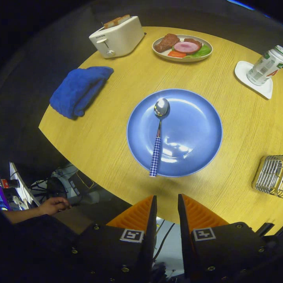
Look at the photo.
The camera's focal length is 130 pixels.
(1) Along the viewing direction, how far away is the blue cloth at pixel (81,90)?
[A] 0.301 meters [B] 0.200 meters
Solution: [A]
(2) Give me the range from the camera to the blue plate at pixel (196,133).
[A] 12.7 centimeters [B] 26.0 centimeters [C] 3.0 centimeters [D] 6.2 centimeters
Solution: [B]
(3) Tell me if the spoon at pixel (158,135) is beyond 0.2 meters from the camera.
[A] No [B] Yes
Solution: [B]
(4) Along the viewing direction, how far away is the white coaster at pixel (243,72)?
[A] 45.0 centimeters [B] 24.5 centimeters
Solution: [B]
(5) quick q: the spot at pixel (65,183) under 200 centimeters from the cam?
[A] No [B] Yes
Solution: [B]
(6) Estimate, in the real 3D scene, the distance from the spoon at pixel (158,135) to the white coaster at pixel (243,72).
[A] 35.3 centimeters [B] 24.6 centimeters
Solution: [A]
